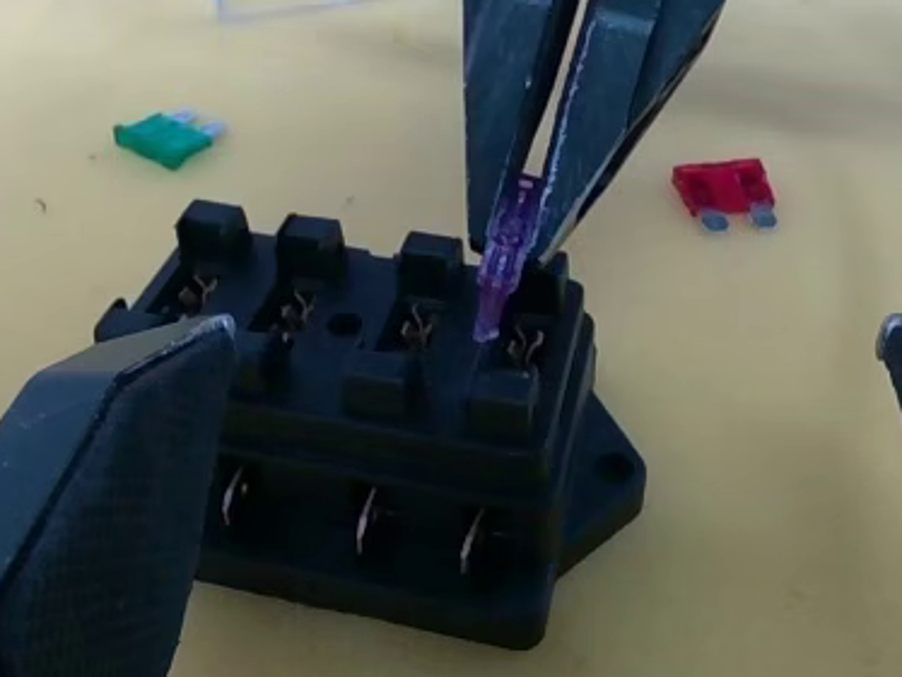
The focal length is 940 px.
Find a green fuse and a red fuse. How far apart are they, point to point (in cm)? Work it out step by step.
Green fuse: at (160, 138), depth ≈ 22.2 cm
Red fuse: at (727, 186), depth ≈ 20.7 cm
Offset in the image plane ≈ 13.0 cm
Depth offset = 22.2 - 20.7 = 1.5 cm
Distance = sqrt(offset in the image plane^2 + depth offset^2) = sqrt(13.0^2 + 1.5^2) = 13.1 cm
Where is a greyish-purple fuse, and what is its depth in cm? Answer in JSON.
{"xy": [510, 263], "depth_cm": 12.3}
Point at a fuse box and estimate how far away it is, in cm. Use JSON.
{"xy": [372, 420], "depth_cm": 12.2}
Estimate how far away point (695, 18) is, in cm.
10.9
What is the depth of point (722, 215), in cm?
20.1
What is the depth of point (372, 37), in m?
0.265
